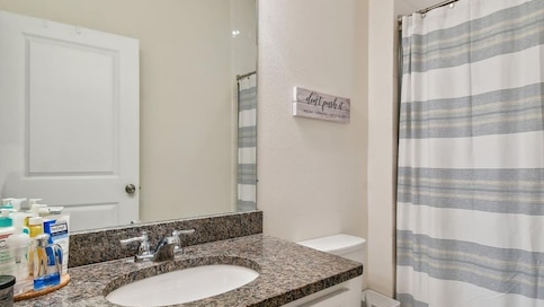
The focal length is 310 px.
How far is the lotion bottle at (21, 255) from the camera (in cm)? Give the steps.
Edge pixels: (18, 215), (20, 294)
Physical size ≈ 17.9 cm
Size in pixels = sqrt((20 - 18)^2 + (294 - 215)^2) = 79 px
Distance = focal length * physical size / size in pixels = 310 * 17.9 / 79 = 70.2 cm
